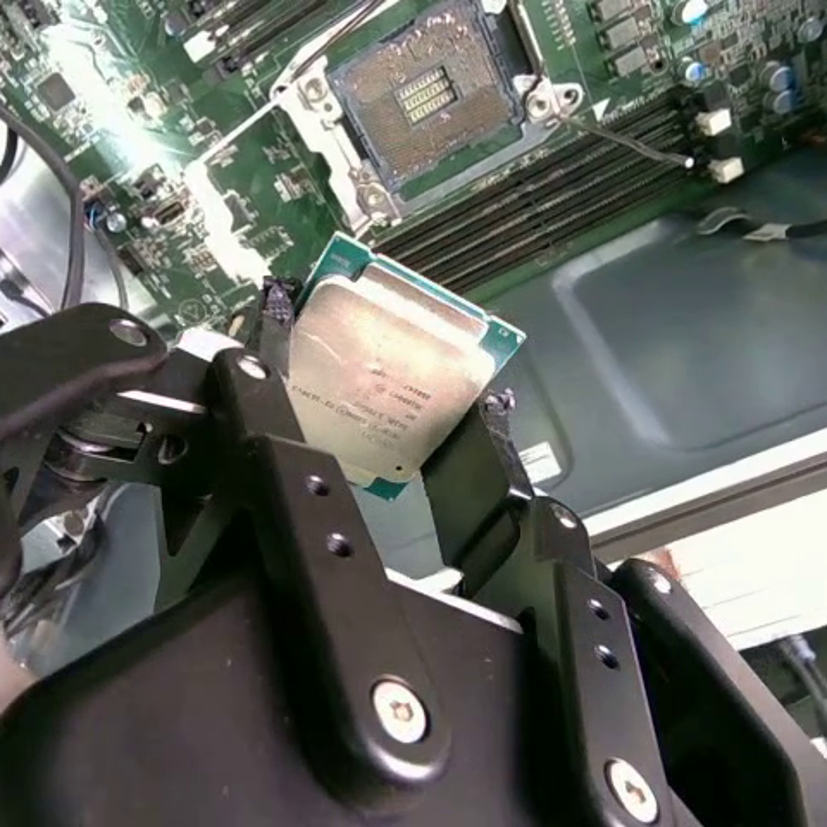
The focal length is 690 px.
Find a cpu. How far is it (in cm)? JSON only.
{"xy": [388, 381], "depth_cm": 14.7}
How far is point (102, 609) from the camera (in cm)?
28.9
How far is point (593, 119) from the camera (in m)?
0.261
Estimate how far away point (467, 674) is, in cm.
8.2
